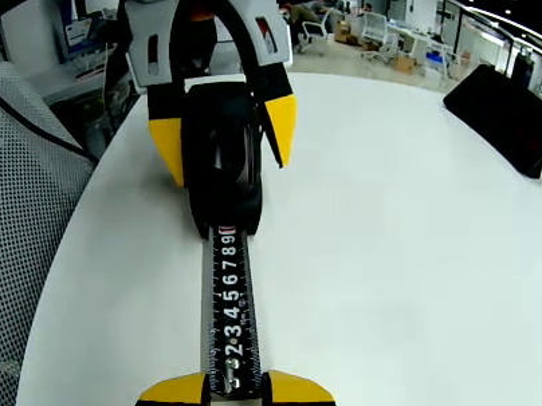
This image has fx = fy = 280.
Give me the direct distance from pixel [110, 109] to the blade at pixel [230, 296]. Looks like 142.6 cm.
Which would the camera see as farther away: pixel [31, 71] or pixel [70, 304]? It's pixel [31, 71].
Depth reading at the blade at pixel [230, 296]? That's 13.8 cm.
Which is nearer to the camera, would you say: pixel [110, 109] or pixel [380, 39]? It's pixel [110, 109].
